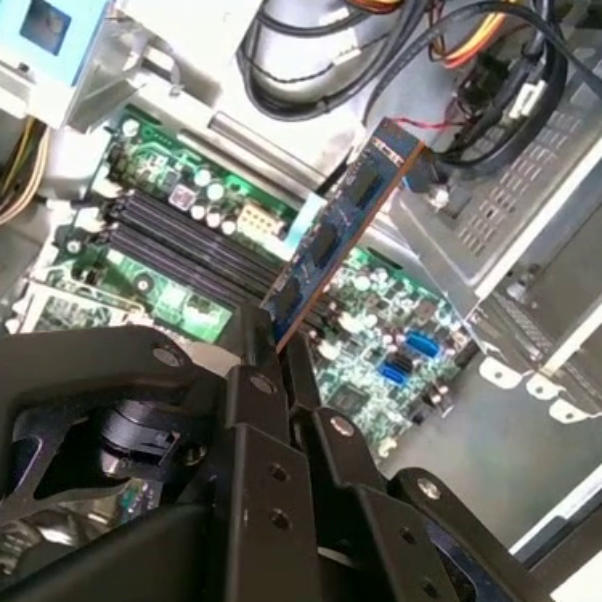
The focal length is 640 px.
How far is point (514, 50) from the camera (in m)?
0.292
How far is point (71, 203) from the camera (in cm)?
33.8
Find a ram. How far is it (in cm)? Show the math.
Position in the image: (344, 233)
Edge pixels: (271, 319), (405, 132)
Span in pixels = sqrt((405 - 271)**2 + (319 - 132)**2) = 230 px
Real span ~ 5.2 cm
Distance from the camera = focal length * real span / span in pixels = 640 * 5.2 / 230 = 14.5 cm
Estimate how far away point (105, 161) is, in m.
0.326
